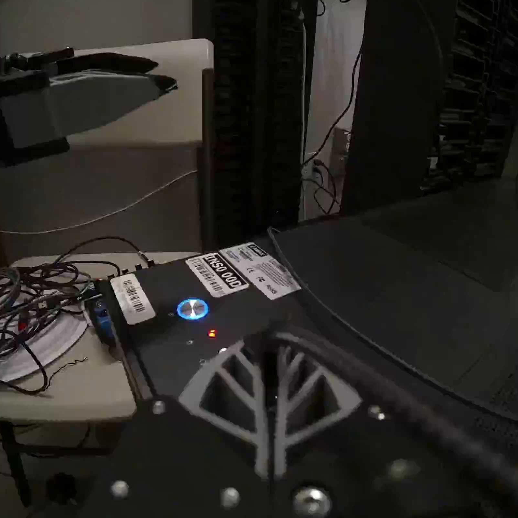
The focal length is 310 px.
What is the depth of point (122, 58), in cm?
21.2
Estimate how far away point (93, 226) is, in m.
0.945
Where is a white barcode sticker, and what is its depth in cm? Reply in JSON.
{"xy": [209, 267], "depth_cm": 21.8}
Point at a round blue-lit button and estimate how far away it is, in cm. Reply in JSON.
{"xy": [189, 309], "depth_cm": 17.9}
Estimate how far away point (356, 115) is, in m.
0.463
